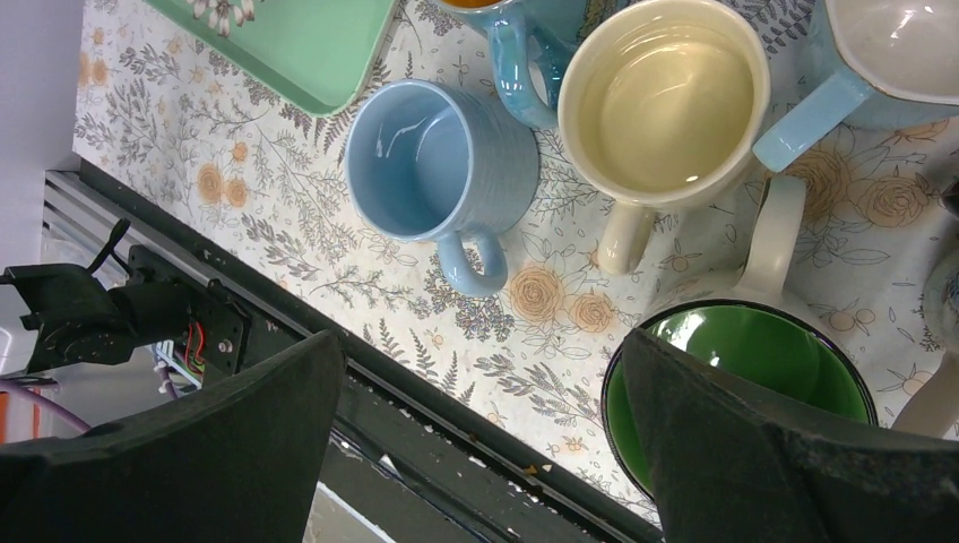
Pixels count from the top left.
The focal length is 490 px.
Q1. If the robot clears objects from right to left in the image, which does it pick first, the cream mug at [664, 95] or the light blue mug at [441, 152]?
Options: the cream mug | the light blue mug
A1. the cream mug

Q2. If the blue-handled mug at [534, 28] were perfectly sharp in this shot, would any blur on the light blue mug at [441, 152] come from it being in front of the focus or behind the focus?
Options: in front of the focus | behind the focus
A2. behind the focus

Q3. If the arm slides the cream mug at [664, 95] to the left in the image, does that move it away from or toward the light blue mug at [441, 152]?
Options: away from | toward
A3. toward

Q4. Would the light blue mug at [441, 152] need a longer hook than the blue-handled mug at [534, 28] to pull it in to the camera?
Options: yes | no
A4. yes

